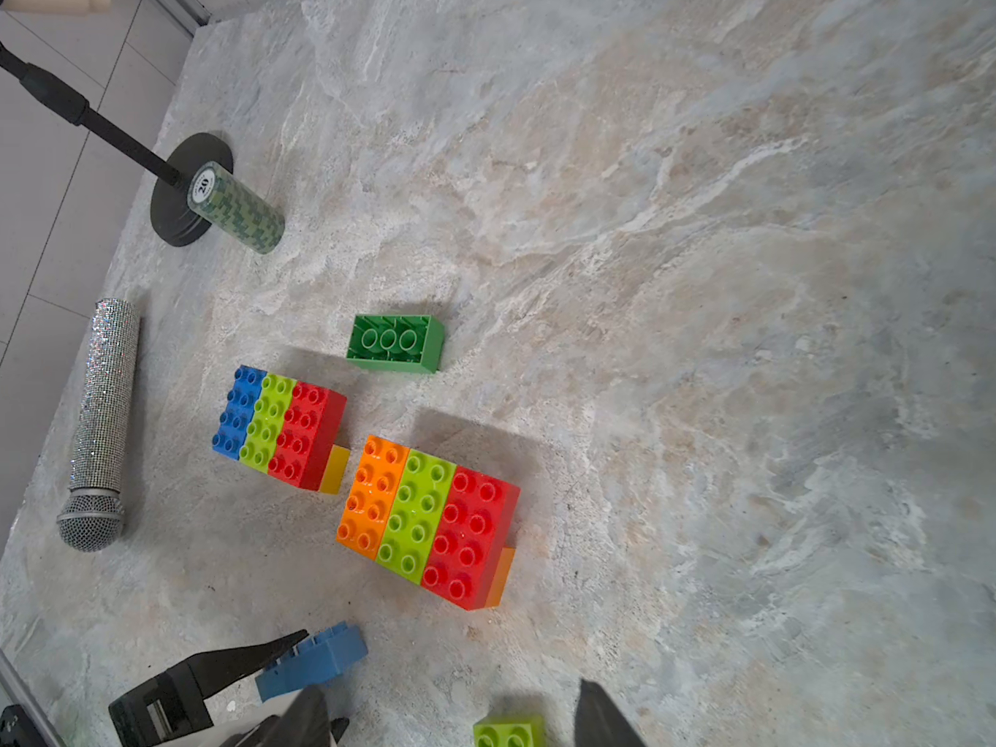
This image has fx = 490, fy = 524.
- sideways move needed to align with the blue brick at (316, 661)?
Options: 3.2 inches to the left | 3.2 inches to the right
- 3.2 inches to the left
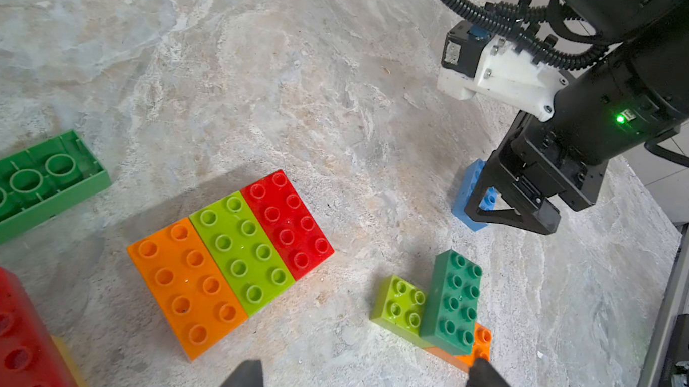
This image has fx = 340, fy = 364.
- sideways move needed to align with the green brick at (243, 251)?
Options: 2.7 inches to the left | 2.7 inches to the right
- 2.7 inches to the left
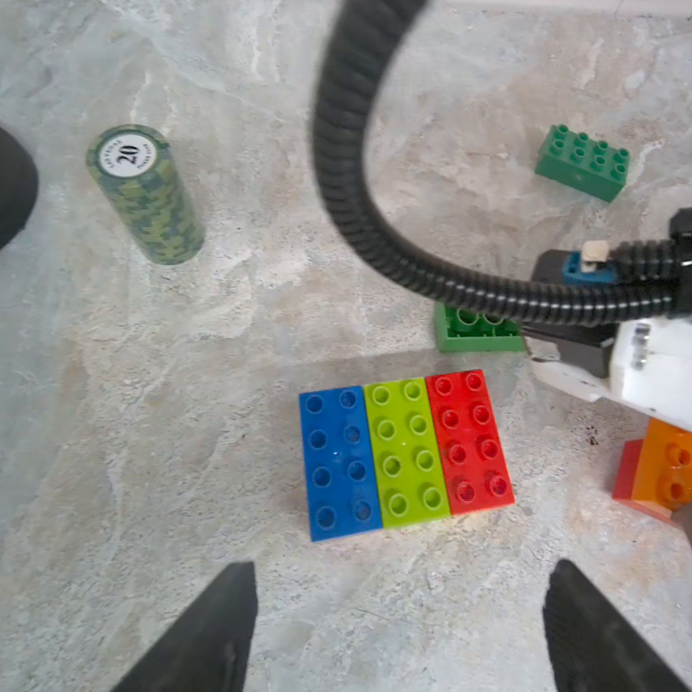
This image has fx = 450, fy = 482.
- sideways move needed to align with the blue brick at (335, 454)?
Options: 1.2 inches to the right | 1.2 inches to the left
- 1.2 inches to the left
